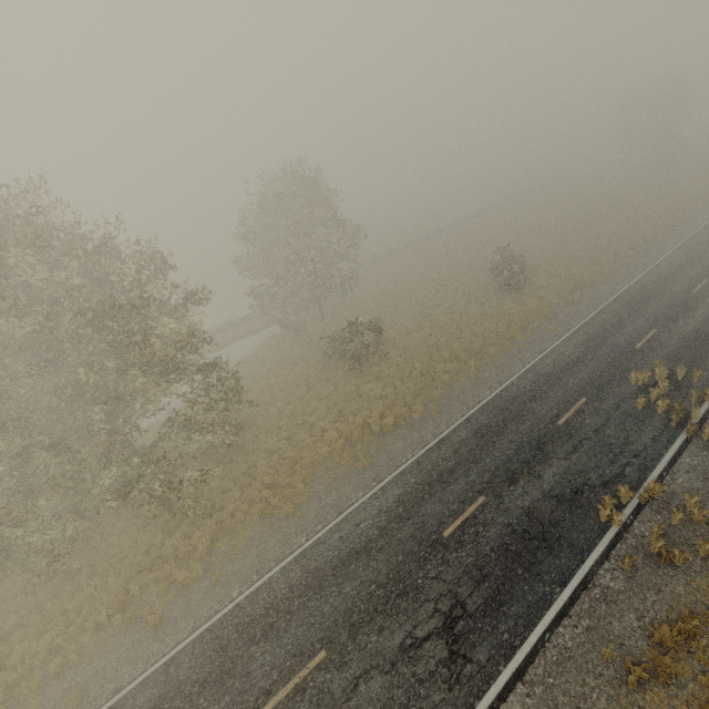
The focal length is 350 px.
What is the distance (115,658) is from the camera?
1238 centimetres

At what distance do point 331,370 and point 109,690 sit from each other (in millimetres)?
18526

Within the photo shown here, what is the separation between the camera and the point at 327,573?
12.7 meters

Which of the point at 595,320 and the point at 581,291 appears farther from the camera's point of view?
the point at 581,291

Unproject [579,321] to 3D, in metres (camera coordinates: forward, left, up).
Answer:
(22.75, -14.47, 2.10)

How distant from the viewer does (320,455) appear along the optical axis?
18.3 m

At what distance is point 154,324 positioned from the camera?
15.1 m

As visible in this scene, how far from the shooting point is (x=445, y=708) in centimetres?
892

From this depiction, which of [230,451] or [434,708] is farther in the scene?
[230,451]

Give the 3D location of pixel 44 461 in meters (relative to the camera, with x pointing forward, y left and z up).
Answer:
(14.38, 12.56, -4.33)

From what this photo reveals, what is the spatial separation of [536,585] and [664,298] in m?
20.7

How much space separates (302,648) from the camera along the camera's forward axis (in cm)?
1083

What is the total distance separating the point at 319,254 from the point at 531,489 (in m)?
23.2

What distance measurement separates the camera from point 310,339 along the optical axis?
102 feet

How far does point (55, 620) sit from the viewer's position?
1404 centimetres

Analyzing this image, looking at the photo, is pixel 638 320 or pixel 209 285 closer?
pixel 638 320

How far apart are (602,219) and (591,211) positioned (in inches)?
171

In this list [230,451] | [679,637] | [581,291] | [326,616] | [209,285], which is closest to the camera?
[679,637]

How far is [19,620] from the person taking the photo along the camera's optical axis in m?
14.7

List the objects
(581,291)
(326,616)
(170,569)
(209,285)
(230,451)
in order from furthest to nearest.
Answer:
(209,285), (581,291), (230,451), (170,569), (326,616)
